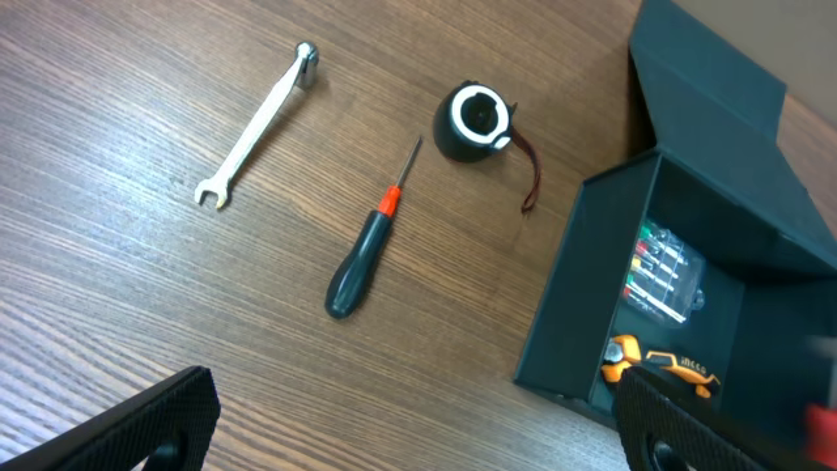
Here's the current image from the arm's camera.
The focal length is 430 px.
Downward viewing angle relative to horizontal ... 70 deg
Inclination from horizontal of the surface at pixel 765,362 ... 86 deg
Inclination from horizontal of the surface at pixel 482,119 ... 10 deg
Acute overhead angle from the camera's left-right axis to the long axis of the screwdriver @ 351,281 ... 64 deg
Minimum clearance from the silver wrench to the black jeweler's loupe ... 0.089 meters
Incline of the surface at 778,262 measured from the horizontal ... 88 deg
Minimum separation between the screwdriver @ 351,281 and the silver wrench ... 0.082 meters
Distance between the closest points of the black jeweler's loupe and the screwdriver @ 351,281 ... 0.020 meters
